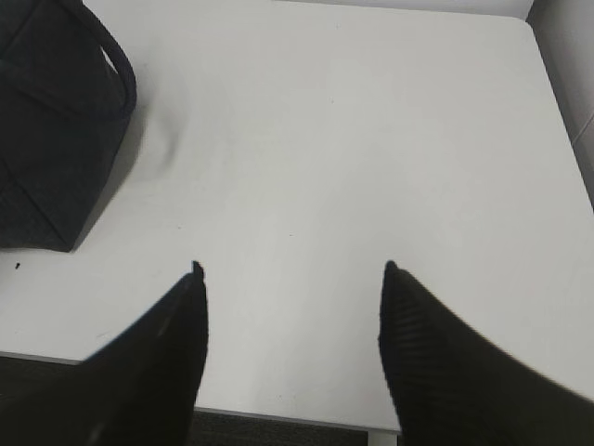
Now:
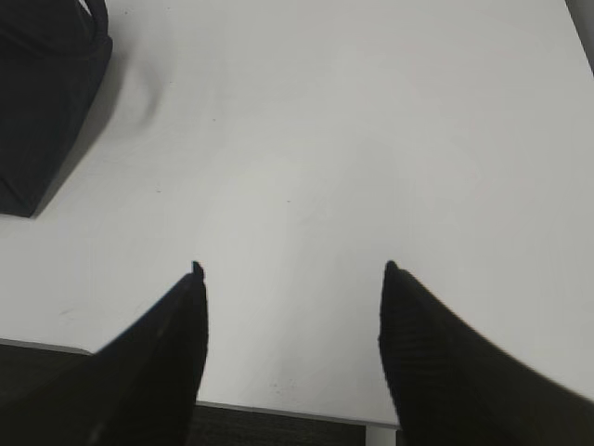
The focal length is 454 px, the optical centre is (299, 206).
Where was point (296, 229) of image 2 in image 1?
[297, 259]
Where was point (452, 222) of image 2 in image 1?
[433, 251]
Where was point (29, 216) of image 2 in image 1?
[68, 252]
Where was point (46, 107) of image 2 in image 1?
[84, 159]
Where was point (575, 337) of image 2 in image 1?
[539, 352]
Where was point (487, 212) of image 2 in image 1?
[464, 242]
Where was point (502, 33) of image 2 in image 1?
[480, 78]
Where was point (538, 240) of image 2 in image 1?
[509, 266]
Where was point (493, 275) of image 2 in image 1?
[468, 298]
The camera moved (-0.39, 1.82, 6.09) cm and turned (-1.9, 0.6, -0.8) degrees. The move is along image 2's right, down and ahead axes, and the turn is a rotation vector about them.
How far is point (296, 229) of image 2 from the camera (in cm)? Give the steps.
Same point in image 1: (297, 259)
Lens distortion: small
Without the rotation = (297, 259) rotated by (1.9, -0.6, 0.8) degrees = (292, 244)
Disparity in y = 244 - 229 = 15 px
Pixels from centre = 244 - 206 = 38 px
Depth = (focal length * move down - pixels from centre * move ahead) / disparity = (454 * 1.82 - 38 * 6.09) / 15 = (826.28 - 231.42) / 15 = 594.86 / 15 = 39.7 cm
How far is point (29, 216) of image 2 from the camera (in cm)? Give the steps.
Same point in image 1: (68, 252)
Lens distortion: small
Without the rotation = (68, 252) rotated by (1.9, -0.6, 0.8) degrees = (62, 234)
Disparity in x = 62 - 29 = 33 px
Pixels from centre = 62 - 299 = -237 px
Depth = (focal length * move right - pixels from centre * move ahead) / disparity = (454 * (-0.39) - (-237) * 6.09) / 33 = (-177.06 - (-1443.33)) / 33 = 1266.27 / 33 = 38.4 cm
